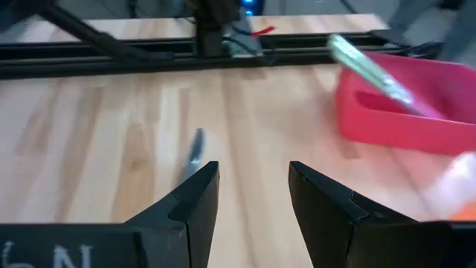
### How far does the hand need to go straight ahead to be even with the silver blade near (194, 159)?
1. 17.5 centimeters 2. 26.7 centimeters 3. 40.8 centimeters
1

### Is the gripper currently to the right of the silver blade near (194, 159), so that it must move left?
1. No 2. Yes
2

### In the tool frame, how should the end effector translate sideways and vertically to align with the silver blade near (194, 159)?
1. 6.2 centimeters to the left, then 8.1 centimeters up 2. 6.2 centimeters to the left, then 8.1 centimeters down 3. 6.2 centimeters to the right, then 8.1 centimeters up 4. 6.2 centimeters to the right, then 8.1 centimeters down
2

